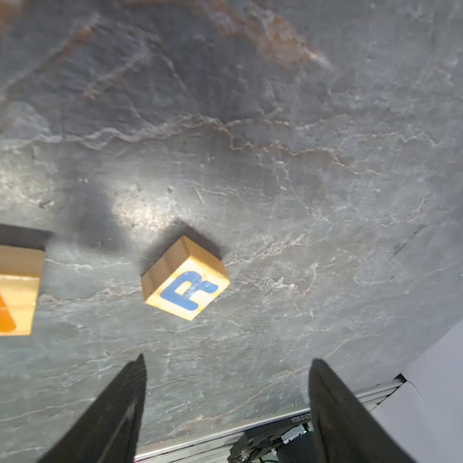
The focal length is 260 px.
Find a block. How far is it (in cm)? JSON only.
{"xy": [187, 278], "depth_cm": 11.4}
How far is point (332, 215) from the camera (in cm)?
14.8
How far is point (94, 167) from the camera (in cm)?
8.8
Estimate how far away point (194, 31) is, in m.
0.078
